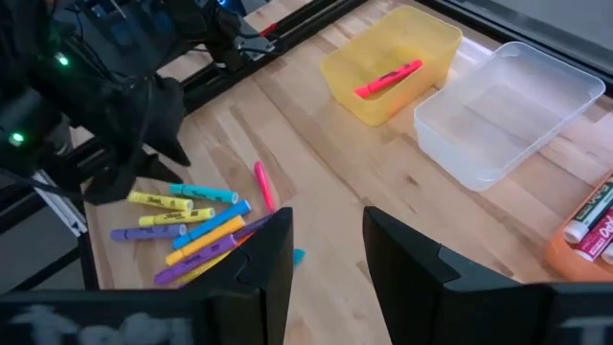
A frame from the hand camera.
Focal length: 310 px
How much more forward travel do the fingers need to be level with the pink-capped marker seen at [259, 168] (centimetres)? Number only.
35.6
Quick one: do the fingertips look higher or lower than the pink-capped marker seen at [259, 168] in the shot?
lower
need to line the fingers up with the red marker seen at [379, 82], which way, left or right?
right
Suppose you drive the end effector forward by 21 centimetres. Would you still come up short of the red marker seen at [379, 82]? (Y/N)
Y
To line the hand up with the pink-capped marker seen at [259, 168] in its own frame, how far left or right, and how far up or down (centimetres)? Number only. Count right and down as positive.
(-8.1, 11.0)
